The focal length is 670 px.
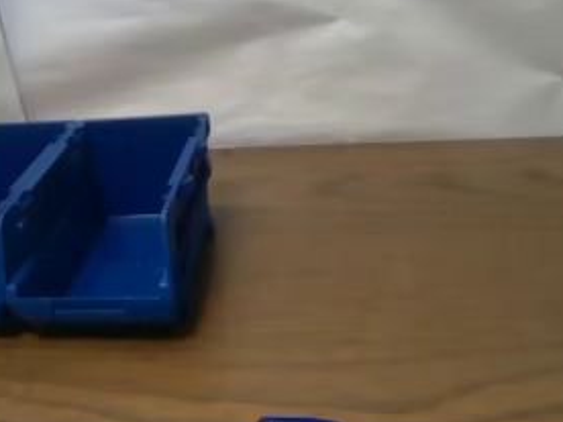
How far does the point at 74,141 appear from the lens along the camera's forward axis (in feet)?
1.494

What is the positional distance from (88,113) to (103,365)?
12.39 inches

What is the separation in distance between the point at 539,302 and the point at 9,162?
1.261ft

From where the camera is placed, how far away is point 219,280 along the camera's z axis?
438mm

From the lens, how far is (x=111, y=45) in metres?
0.582

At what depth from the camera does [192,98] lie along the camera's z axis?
23.81 inches

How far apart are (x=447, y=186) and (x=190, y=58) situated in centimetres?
24.4

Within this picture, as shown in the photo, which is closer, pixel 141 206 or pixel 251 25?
pixel 141 206

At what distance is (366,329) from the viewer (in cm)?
38.8

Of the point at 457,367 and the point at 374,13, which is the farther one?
the point at 374,13

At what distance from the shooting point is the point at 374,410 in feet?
1.092

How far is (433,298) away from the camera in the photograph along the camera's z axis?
0.411 metres

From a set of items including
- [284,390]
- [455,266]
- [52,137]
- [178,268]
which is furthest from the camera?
[52,137]

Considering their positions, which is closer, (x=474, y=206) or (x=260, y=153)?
(x=474, y=206)

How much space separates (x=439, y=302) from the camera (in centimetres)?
40.9

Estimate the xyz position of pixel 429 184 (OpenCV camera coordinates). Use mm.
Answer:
(117, -21, 544)

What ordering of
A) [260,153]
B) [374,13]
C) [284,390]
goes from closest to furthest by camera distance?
[284,390] → [374,13] → [260,153]

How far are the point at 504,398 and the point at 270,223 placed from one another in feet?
0.727

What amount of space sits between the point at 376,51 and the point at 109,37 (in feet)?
0.757

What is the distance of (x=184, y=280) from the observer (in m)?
0.384

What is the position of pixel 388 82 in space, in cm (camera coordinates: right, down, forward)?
(9.1, -11.1, 59.1)

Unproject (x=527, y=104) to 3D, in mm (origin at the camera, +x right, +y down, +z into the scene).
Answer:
(211, -91, 597)

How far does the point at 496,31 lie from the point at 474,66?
0.106 ft
